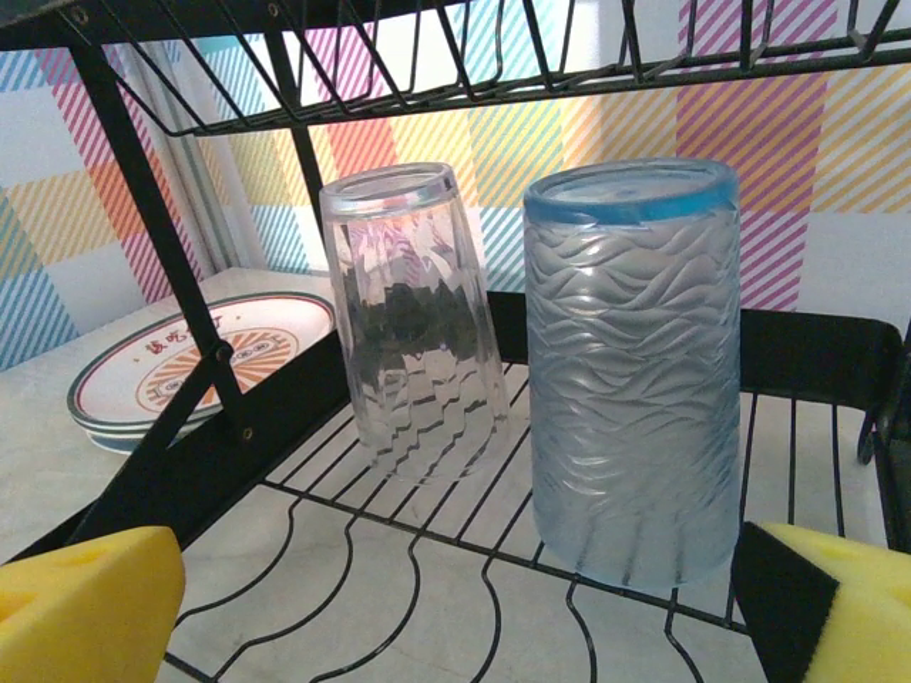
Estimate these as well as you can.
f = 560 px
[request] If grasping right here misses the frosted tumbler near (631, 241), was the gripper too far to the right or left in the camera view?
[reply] left
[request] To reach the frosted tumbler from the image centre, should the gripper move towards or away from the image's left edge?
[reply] away from
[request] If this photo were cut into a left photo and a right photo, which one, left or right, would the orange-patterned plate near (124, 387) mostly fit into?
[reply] left
